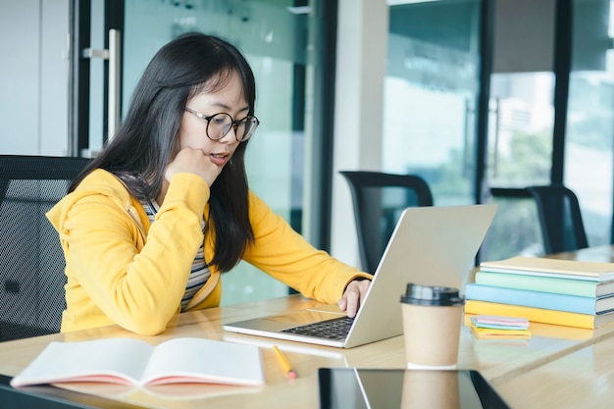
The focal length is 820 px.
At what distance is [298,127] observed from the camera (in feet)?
12.9

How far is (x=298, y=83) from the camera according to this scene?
12.8ft

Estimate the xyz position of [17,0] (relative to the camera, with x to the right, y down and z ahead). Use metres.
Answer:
(-1.03, -0.72, 2.92)

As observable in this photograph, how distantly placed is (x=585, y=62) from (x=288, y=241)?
4.26m

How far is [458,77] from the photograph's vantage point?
4.95 m

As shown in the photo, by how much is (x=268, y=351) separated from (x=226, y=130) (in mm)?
594

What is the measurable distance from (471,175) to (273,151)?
1.84 m

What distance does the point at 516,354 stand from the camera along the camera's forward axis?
3.74 feet

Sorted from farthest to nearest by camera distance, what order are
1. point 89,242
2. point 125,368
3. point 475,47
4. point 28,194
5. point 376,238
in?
point 475,47, point 376,238, point 28,194, point 89,242, point 125,368

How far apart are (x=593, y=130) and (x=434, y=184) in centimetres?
138

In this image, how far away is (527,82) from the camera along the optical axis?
5551 millimetres

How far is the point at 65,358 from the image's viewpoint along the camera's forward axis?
0.95 metres

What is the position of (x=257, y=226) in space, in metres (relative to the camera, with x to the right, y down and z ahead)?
(-0.11, 0.05, 1.81)

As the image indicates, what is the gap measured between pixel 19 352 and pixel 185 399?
33cm

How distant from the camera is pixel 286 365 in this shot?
99 cm

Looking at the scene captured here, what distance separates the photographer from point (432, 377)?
92 cm

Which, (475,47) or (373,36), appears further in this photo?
(475,47)

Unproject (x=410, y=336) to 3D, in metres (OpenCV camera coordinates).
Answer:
(0.12, 0.15, 0.95)

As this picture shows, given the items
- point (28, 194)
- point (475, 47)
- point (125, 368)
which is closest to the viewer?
point (125, 368)

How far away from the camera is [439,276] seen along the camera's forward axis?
1220 millimetres

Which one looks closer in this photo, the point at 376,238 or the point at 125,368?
the point at 125,368

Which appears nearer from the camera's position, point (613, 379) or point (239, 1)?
point (613, 379)

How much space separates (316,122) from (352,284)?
2.47m
